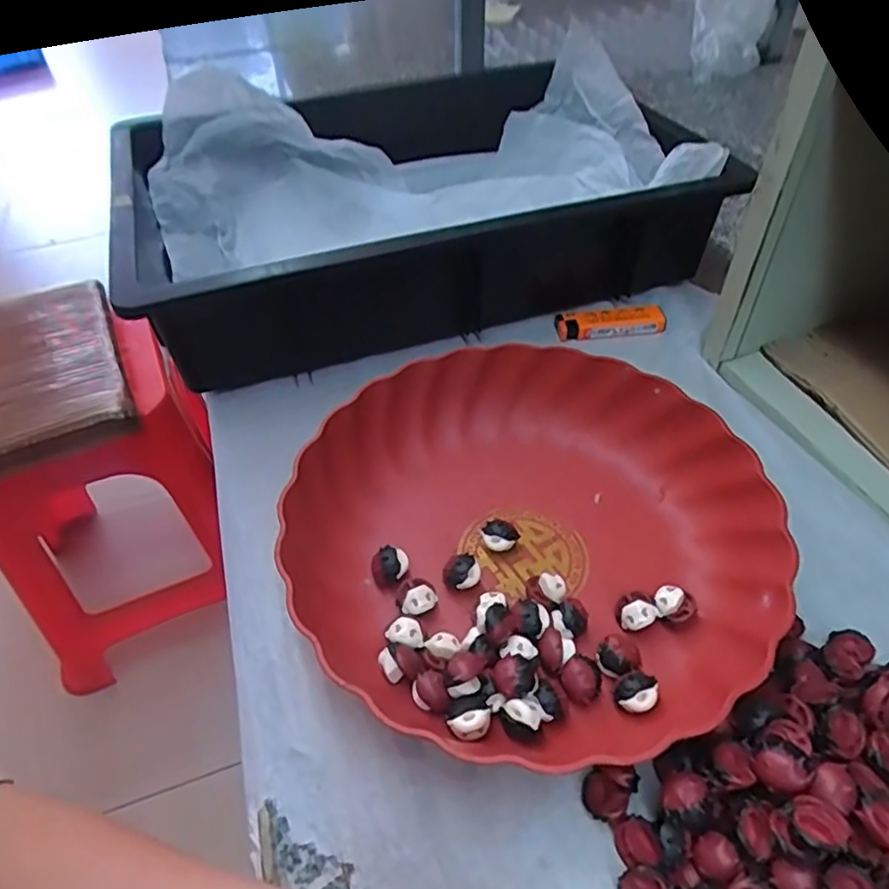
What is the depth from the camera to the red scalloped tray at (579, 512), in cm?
35.1
